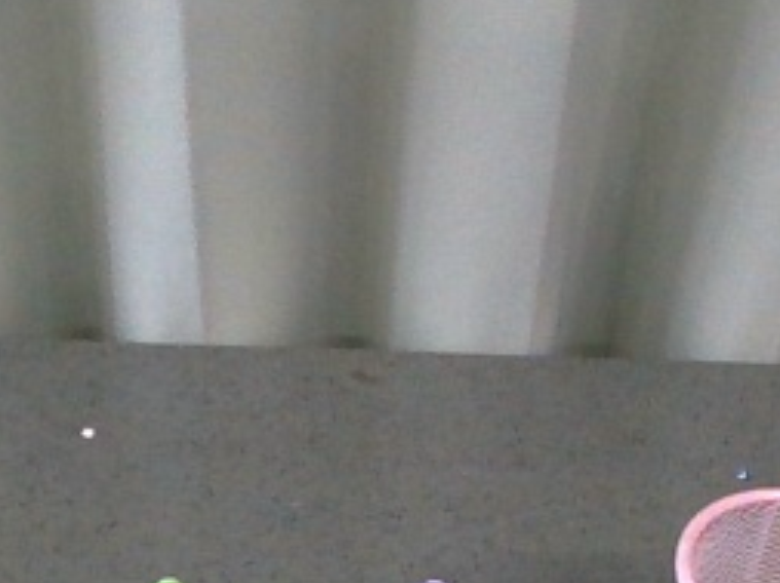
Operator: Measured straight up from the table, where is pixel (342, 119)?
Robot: 12.4 cm
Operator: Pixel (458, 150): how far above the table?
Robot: 11.6 cm
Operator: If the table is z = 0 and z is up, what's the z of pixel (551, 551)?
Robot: 0.0 cm
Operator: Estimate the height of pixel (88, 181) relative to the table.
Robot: 8.2 cm
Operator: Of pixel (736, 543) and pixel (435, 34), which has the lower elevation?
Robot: pixel (736, 543)
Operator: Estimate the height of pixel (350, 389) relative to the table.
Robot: 0.0 cm
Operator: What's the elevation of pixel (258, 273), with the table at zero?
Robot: 4.3 cm
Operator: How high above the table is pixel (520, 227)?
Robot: 7.8 cm
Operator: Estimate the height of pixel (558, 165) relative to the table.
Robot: 11.2 cm
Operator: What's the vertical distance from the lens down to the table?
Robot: 35.0 cm
